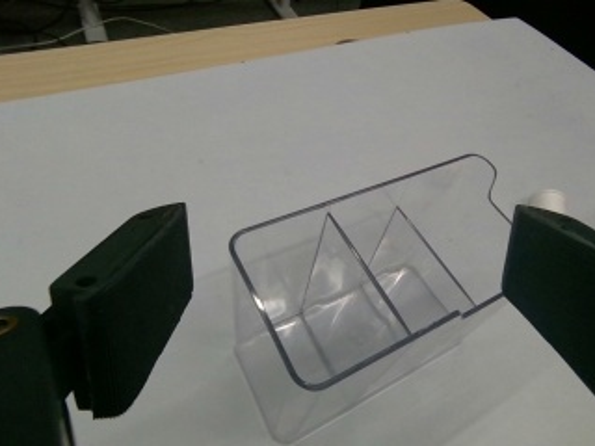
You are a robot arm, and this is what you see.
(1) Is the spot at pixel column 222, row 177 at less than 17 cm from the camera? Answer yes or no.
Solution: no
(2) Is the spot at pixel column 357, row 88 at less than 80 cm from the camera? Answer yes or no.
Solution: yes
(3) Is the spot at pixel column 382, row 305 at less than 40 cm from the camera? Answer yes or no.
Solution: yes
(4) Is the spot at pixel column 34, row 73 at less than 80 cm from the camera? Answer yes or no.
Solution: yes
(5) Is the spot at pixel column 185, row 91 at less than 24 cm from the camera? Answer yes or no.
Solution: no
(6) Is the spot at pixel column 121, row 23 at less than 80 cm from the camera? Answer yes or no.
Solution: no
